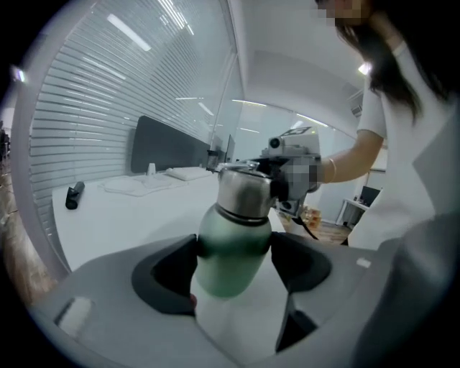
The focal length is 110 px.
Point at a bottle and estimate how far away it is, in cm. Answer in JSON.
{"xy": [235, 229], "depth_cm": 8.2}
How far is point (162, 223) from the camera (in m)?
0.182
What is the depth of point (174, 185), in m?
0.396
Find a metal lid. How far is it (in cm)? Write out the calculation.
Pixel: (245, 195)
Opposite edges: (244, 216), (248, 169)
Size in the image = sqrt((248 - 244)**2 + (216 - 169)**2) = 47 px
Real size ~ 3.8 cm
Distance from the camera = focal length * real size / size in the image = 110 * 3.8 / 47 = 8.9 cm
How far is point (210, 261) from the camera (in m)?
0.087
